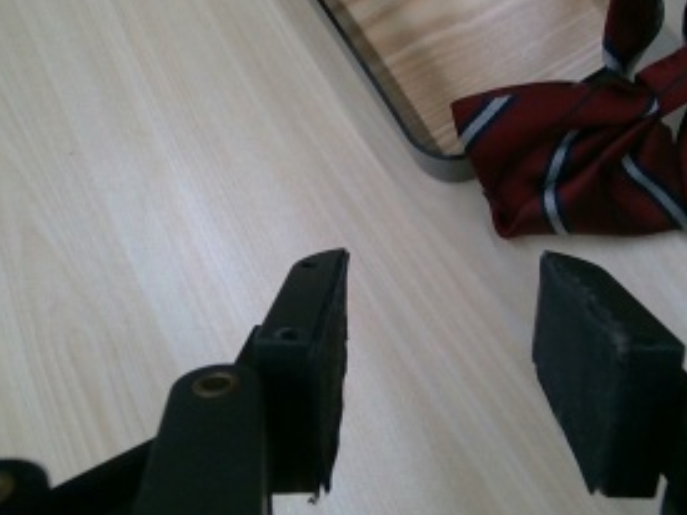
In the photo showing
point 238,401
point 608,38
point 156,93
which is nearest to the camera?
point 238,401

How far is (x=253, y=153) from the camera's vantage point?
0.230 meters

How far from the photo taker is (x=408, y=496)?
0.637 feet

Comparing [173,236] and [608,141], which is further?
[173,236]

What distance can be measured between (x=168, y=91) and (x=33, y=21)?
0.274 ft

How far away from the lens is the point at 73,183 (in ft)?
0.809

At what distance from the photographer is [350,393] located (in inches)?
8.07

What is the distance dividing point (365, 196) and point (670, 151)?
0.360 feet

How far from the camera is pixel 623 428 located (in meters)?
0.069

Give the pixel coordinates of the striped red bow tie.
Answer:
(660,141)

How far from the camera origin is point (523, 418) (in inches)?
7.50

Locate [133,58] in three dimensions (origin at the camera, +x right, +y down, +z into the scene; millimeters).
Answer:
(-94, -90, 251)

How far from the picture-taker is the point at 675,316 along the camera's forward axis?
0.185 m

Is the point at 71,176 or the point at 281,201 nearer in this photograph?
the point at 281,201

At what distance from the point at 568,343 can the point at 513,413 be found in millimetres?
118

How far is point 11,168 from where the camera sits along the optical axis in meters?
0.255

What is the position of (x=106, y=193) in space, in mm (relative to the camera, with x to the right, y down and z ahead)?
(-102, -28, 242)

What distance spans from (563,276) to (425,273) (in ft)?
0.393
